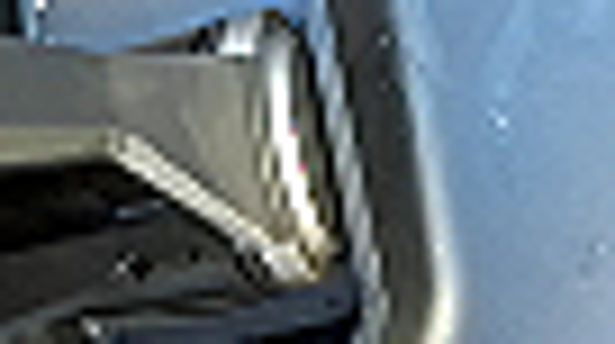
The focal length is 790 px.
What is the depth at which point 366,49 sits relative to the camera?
0.39m

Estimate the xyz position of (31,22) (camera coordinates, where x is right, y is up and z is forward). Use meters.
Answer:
(-0.165, 0.089, 0.479)

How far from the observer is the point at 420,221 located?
15.04 inches

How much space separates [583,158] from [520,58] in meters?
0.05

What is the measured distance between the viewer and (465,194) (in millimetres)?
378

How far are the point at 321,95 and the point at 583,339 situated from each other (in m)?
0.16

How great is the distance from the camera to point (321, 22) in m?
0.38

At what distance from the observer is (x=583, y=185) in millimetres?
365

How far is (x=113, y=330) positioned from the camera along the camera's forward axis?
1.447ft

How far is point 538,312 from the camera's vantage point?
0.37 metres

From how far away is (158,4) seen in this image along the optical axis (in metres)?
0.46

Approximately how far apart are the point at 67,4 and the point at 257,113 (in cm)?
20.3

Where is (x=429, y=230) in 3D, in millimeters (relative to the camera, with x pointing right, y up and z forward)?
(58, -29, 381)

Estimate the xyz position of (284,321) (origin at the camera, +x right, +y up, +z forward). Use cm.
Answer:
(-1.2, -7.9, 41.3)

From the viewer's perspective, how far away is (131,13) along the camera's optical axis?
46.0 centimetres
